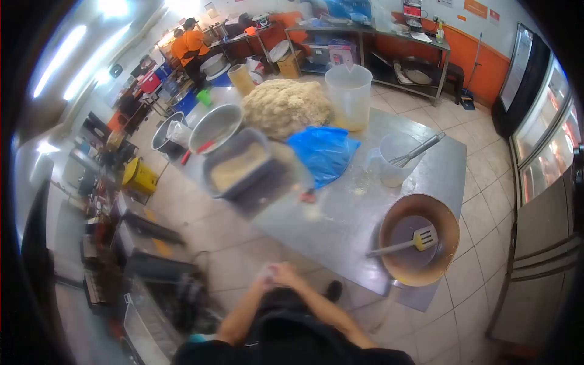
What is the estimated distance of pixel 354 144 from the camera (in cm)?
77.5

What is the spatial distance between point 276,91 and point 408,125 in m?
0.66

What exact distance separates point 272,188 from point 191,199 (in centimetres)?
159.4

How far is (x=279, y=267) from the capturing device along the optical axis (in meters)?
0.61

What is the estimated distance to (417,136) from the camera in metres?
0.73

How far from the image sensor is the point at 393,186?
0.68 meters

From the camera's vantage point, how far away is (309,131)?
2.260ft

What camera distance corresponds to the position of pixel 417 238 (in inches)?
21.60

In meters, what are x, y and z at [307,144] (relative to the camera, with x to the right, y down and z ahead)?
(0.022, -0.171, 0.687)

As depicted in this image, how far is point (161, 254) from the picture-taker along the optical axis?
1620 millimetres

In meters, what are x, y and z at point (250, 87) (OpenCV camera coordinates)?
(-0.265, -0.538, 0.850)

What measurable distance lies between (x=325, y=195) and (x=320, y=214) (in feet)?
0.26

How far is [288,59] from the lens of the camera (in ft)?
7.80

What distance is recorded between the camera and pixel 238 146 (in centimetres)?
88.7

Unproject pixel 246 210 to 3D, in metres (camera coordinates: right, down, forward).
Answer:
(-0.243, 0.091, 0.806)

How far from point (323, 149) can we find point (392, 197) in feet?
1.08
